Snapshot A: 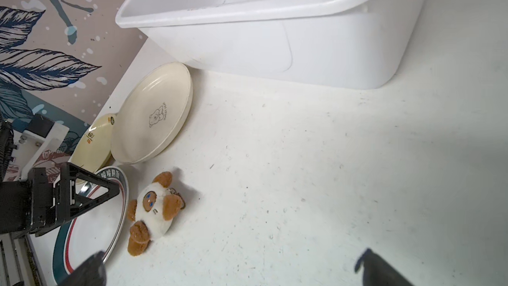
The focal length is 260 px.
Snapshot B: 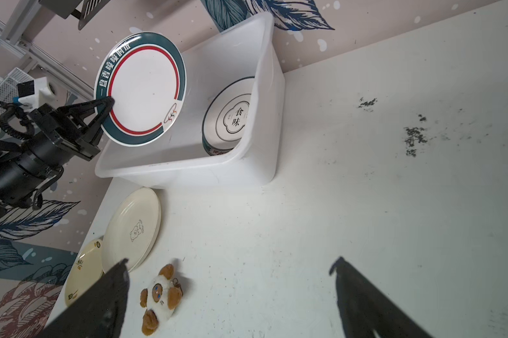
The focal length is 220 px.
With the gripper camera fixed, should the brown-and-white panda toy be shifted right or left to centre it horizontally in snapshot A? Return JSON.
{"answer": "right"}
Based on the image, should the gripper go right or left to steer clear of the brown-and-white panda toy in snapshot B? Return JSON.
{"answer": "right"}
